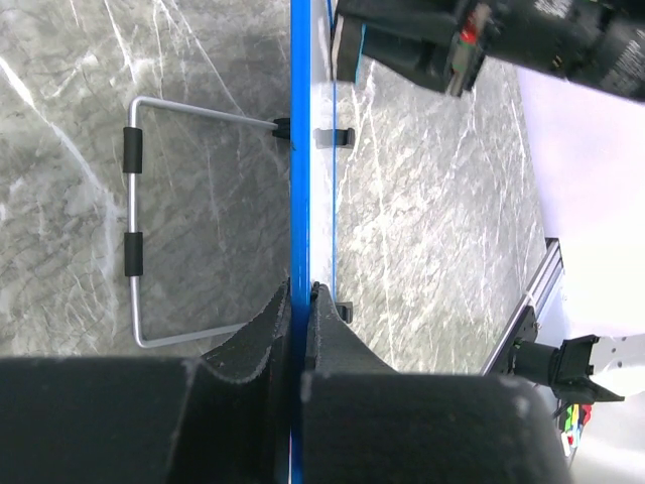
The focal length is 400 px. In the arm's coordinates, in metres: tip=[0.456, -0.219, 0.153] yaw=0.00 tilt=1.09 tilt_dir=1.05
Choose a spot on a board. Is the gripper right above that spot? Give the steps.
Board: pixel (300, 121)
Going straight down, the gripper lands at: (162, 270)
Gap right in the image ≈ -0.023 m (as if seen from straight overhead; perspective puts the point's pixel right of the landing spot)
Gap up in the image ≈ 0.054 m
Image right, in the arm's axes = (cos(yaw), sin(yaw)) = (cos(0.00), sin(0.00)) = (1.000, 0.000)
Image up, in the arm's axes = (-sin(yaw), cos(yaw)) = (0.000, 1.000)
Move = gap right × image right + gap up × image up = -0.023 × (1.000, 0.000) + 0.054 × (0.000, 1.000) = (-0.023, 0.054) m
Target = tip + move = (0.456, -0.219) + (-0.023, 0.054) = (0.433, -0.165) m
Length of the move = √((-0.023)² + 0.054²) = 0.059 m
Lined up (within 0.02 m)? 0.059 ≥ 0.02, so no
